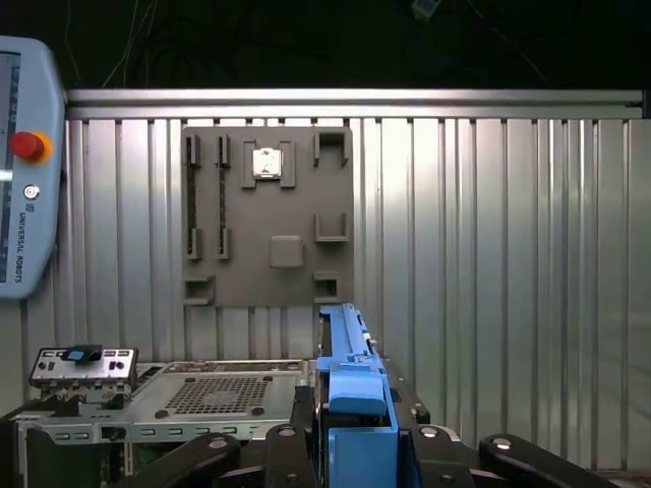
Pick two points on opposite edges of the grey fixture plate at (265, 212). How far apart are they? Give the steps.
Real span ≈ 21.6 cm
Edges: (268, 127), (268, 306)
Span in pixels = 306 − 127 = 179 px
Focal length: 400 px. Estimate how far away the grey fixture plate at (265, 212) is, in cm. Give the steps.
Depth = focal length × real span ÷ span in pixels = 400 × 21.6 ÷ 179 = 48.3 cm
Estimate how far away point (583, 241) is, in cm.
51.2
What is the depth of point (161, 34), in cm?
130.1
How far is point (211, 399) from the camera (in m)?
0.372
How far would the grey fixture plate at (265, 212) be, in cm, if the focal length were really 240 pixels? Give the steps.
Depth = focal length × real span ÷ span in pixels = 240 × 21.6 ÷ 179 = 29.0 cm
